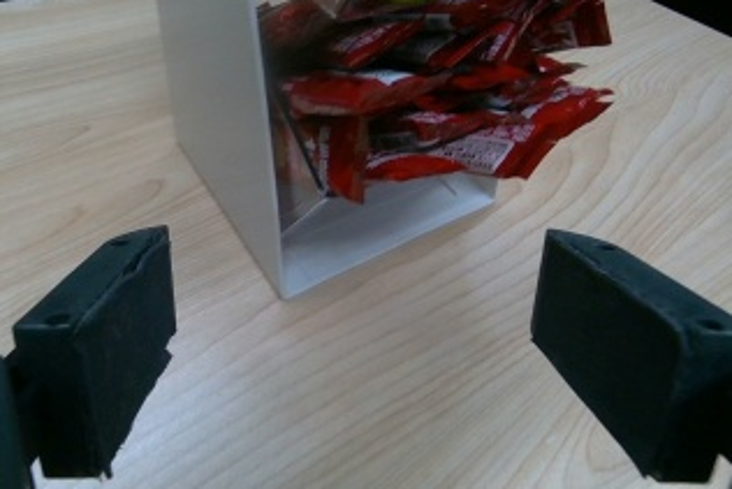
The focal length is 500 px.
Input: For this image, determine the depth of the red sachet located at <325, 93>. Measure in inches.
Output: About 5.8 inches from the camera.
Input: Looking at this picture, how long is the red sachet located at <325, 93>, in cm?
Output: My estimate is 4.6 centimeters.
